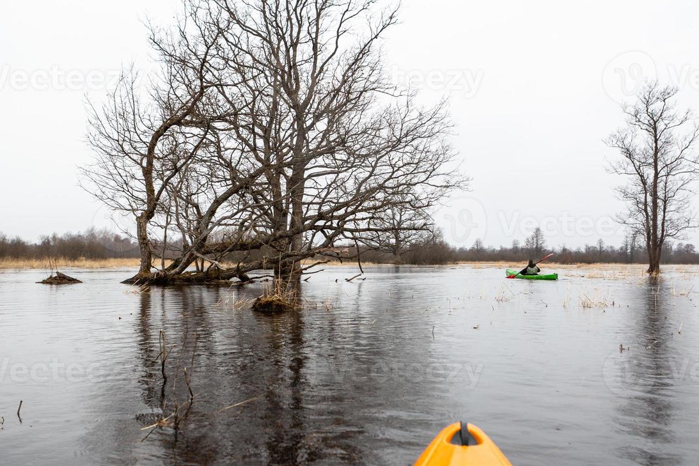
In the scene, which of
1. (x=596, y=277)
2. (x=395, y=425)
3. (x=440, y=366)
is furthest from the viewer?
(x=596, y=277)

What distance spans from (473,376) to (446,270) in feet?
154

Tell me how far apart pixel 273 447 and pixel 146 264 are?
2059cm

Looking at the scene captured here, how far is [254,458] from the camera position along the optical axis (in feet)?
13.5

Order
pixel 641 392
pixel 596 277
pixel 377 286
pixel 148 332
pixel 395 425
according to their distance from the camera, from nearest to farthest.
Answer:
pixel 395 425
pixel 641 392
pixel 148 332
pixel 377 286
pixel 596 277

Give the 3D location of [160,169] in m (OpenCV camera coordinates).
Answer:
(-8.37, -2.82, 21.39)

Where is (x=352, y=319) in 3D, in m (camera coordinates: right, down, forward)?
(0.07, 2.33, 13.05)

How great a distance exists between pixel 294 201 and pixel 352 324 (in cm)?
745

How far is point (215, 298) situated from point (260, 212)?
13.3ft

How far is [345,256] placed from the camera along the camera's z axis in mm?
18442

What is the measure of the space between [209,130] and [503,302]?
1221cm

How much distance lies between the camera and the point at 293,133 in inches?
726

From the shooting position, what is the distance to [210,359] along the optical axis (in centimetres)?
804

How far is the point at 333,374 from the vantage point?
712 centimetres

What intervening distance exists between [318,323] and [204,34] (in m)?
13.0

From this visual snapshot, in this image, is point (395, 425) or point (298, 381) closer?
point (395, 425)

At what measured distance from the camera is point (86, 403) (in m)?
5.66

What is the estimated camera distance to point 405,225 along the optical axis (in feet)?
57.8

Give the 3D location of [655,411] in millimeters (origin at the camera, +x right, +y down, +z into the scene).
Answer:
(3435, 2018, 5586)

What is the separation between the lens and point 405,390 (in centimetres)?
632

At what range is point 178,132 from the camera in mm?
19603

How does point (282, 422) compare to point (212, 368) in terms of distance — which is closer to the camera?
point (282, 422)

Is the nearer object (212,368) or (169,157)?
(212,368)
